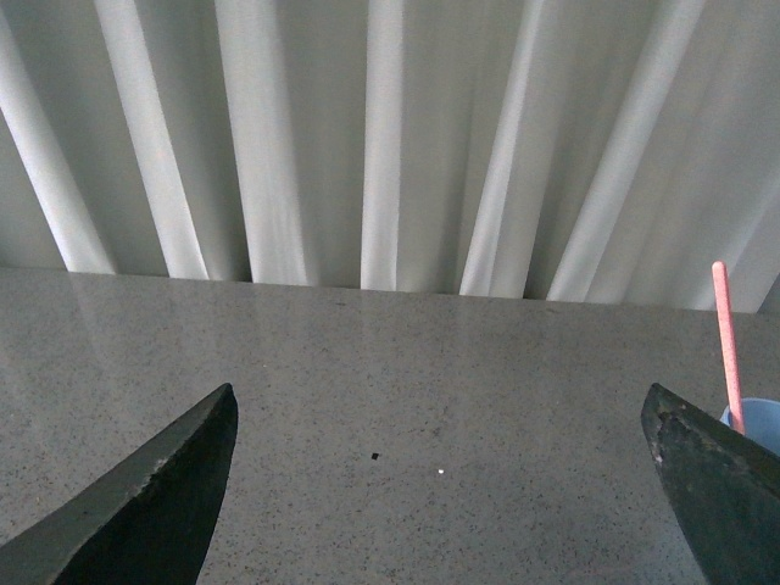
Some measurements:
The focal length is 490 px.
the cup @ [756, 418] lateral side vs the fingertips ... Right
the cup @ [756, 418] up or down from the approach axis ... Down
